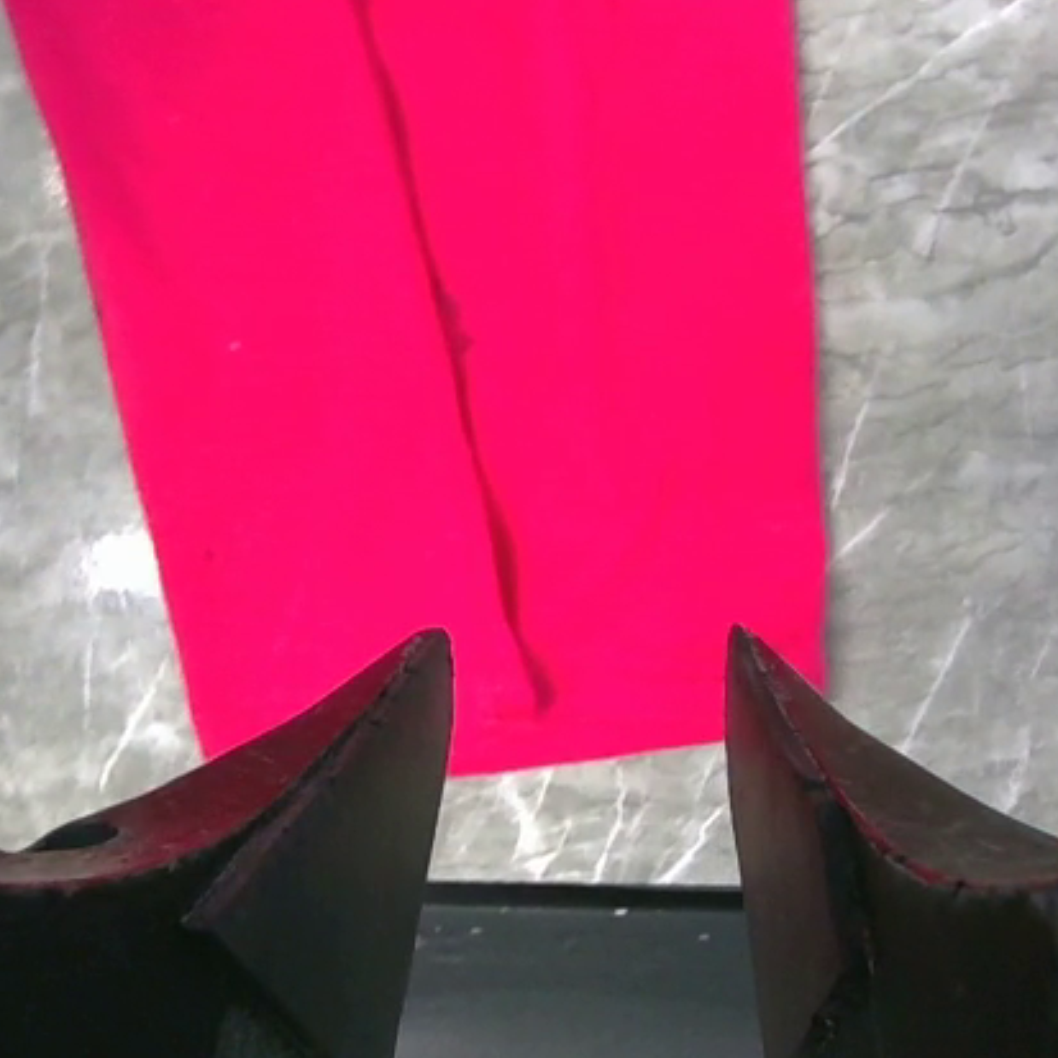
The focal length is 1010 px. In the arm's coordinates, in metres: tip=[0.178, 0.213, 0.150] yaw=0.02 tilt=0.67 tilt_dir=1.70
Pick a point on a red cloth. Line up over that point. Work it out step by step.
Red cloth: pixel (436, 201)
Where the gripper would land: (650, 499)
Offset right in the picture ≈ -0.057 m
Offset up in the picture ≈ 0.080 m
Picture right, in the arm's axes = (cos(yaw), sin(yaw)) = (cos(0.02), sin(0.02)) = (1.000, 0.020)
Picture up, in the arm's axes = (-sin(yaw), cos(yaw)) = (-0.020, 1.000)
Move = offset right × picture right + offset up × picture up = -0.057 × (1.000, 0.020) + 0.080 × (-0.020, 1.000) = (-0.059, 0.079) m
New position = tip + move = (0.178, 0.213) + (-0.059, 0.079) = (0.119, 0.292) m
Distance to move = √((-0.059)² + 0.079²) = 0.099 m
Lined up before the move (within 0.02 m)? 0.099 ≥ 0.02, so no
